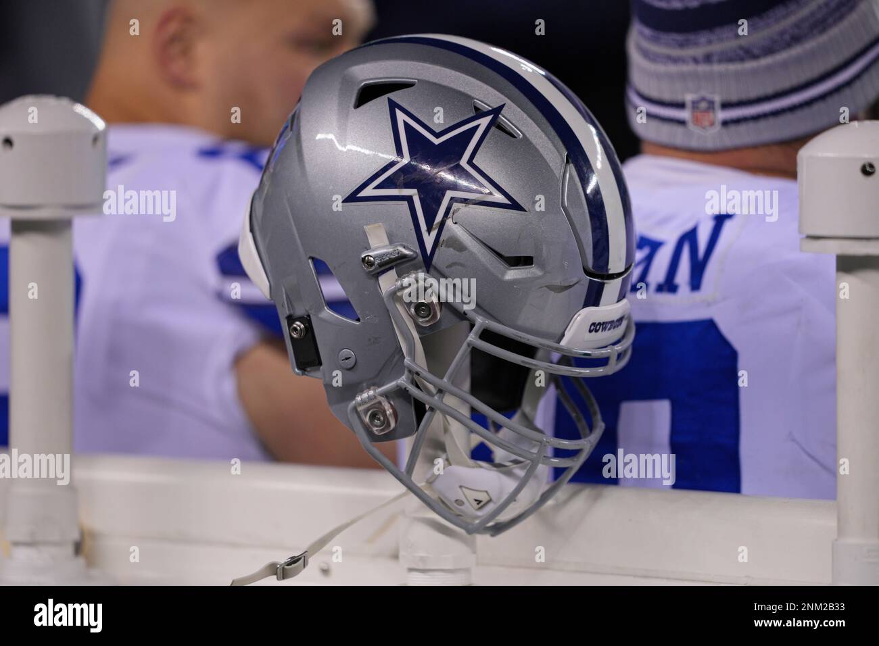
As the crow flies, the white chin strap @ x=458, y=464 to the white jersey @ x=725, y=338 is 0.26 m.
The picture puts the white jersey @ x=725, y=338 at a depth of 1.58 m.
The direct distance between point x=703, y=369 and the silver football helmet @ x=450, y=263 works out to 0.30 m.
